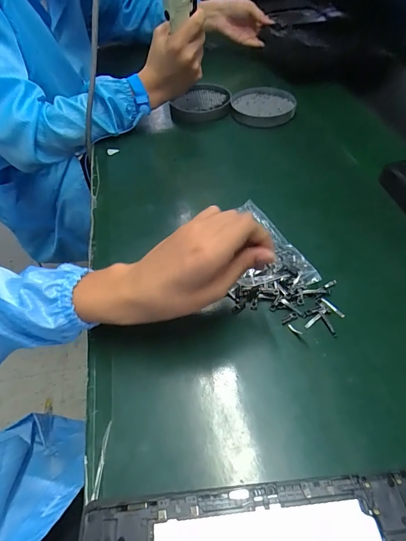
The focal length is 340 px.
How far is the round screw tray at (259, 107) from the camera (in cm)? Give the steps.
Edges: (230, 107), (296, 107)
Actual size ≈ 12.0 cm
Size in pixels = 296 − 230 = 66 px
Depth = focal length × actual size / size in pixels = 340 × 12.0 / 66 = 61.8 cm
